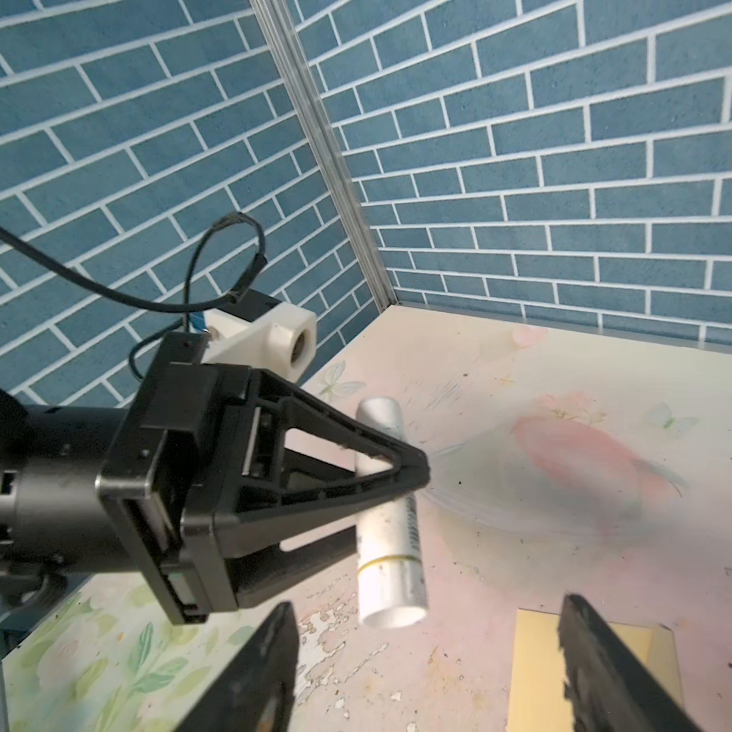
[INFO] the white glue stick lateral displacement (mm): left by 10
